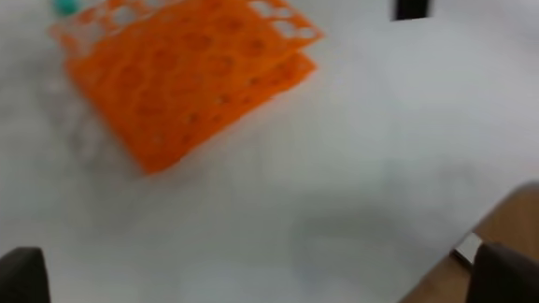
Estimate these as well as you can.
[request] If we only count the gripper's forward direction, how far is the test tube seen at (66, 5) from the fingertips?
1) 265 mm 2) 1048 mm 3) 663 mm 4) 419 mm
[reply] 4
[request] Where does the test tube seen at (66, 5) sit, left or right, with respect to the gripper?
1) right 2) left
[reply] 2
